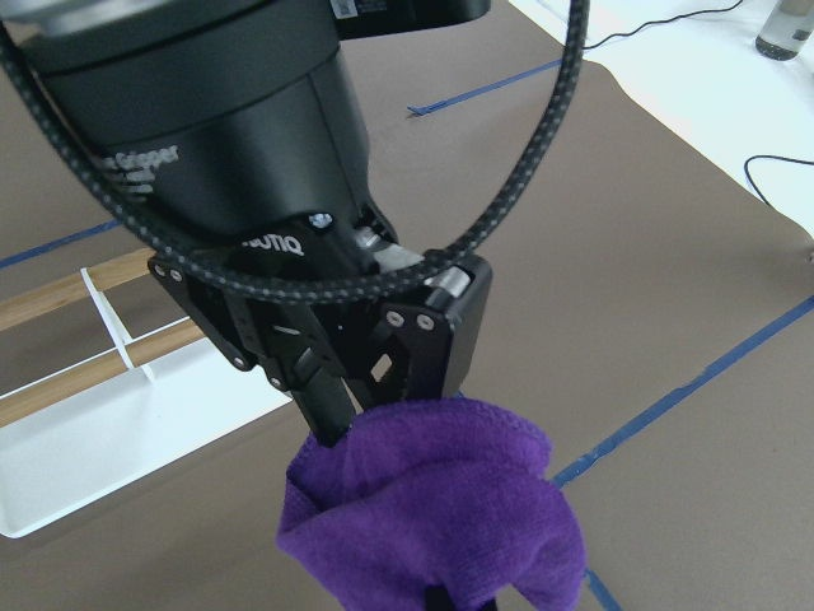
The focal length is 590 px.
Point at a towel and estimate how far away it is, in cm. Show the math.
Position in the image: (430, 495)
Edges: (431, 401), (431, 586)
Size in pixels = 586 − 401 = 185 px
True size ≈ 4.6 cm
Distance from the camera = focal length × true size ÷ size in pixels = 590 × 4.6 ÷ 185 = 14.7 cm
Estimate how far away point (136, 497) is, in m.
0.41
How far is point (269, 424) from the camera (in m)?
0.45
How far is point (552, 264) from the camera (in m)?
0.56
